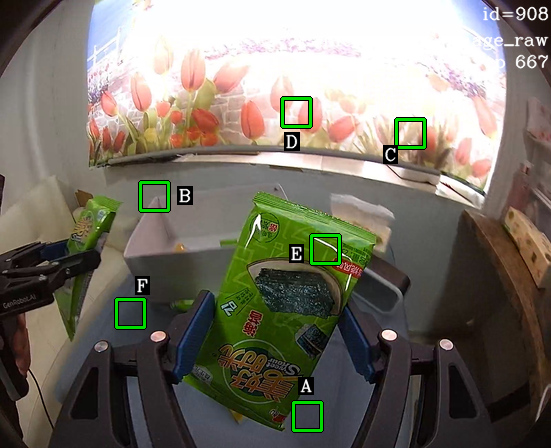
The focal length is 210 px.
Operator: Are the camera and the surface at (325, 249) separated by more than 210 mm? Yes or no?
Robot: no
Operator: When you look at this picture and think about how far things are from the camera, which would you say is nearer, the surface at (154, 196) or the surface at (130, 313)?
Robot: the surface at (130, 313)
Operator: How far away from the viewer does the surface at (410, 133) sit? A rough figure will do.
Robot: around 404 mm
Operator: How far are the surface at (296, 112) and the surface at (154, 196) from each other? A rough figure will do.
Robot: around 601 mm
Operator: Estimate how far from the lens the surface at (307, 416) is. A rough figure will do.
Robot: around 199 mm
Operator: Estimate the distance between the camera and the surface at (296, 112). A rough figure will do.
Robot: around 440 mm
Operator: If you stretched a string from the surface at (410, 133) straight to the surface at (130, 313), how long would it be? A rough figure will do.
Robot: around 746 mm
